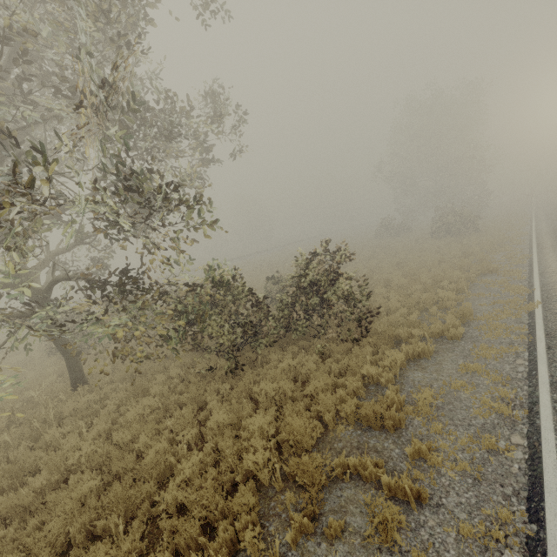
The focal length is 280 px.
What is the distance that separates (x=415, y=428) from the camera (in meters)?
5.77

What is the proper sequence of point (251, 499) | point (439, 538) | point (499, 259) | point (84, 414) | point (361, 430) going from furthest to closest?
point (499, 259)
point (84, 414)
point (361, 430)
point (251, 499)
point (439, 538)

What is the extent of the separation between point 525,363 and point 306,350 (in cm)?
623

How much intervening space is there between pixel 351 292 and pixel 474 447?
4915 mm

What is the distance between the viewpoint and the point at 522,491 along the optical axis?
4.20 meters

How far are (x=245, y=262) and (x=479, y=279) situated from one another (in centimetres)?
2894

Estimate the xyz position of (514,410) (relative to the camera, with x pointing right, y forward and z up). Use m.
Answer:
(4.85, 5.72, -2.71)

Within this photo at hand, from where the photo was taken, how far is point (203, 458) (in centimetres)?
568

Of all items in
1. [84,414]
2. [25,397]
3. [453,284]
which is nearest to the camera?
[84,414]

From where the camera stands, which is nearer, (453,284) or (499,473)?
(499,473)

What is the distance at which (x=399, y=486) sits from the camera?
4445 millimetres

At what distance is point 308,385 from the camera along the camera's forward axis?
7.82 m

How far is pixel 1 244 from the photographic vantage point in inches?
249

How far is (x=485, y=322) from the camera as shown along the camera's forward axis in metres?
9.66

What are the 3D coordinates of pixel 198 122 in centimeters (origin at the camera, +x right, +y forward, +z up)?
(-262, 916, 514)

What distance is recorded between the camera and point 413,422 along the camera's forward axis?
5.94 meters

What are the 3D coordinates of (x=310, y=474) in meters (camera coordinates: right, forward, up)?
(0.54, 4.78, -3.37)

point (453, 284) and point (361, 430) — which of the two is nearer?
point (361, 430)

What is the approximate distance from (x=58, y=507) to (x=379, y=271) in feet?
62.2

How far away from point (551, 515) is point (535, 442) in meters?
1.43

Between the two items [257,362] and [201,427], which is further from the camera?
[257,362]

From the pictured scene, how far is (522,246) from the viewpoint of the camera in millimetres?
19281
